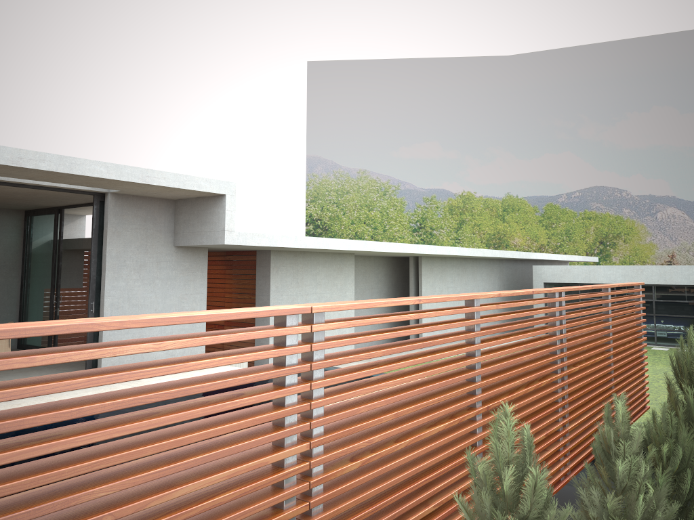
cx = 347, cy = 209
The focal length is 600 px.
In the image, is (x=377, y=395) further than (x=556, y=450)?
No

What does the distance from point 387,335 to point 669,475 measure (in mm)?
3629

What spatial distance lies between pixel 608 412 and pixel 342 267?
12.3m

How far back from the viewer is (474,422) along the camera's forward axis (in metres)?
4.05

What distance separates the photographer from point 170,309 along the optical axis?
1169cm

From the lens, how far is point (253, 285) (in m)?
14.6

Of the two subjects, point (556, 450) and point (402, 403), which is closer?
point (402, 403)

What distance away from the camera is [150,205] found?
11.5m

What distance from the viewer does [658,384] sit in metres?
13.5

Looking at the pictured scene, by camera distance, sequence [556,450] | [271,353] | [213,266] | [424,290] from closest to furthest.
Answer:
[271,353] → [556,450] → [213,266] → [424,290]

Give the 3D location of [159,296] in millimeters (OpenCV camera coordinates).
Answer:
(-3600, 1675, 11506)

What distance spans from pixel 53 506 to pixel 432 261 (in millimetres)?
18737

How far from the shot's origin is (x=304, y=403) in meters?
2.68

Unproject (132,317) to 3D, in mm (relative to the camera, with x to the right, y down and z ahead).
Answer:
(-741, 372, 2070)

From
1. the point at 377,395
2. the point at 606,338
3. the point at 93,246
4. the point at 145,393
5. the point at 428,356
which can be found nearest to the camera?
the point at 145,393

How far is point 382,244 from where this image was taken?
15073mm

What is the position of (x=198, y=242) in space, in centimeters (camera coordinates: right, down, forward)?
(-281, 61, 1138)

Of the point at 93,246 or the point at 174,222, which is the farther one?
the point at 174,222

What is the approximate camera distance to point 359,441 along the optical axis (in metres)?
2.98

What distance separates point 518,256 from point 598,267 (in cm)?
284

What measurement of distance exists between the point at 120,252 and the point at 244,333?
9281 mm

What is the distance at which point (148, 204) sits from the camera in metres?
11.4

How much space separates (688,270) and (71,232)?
19216mm
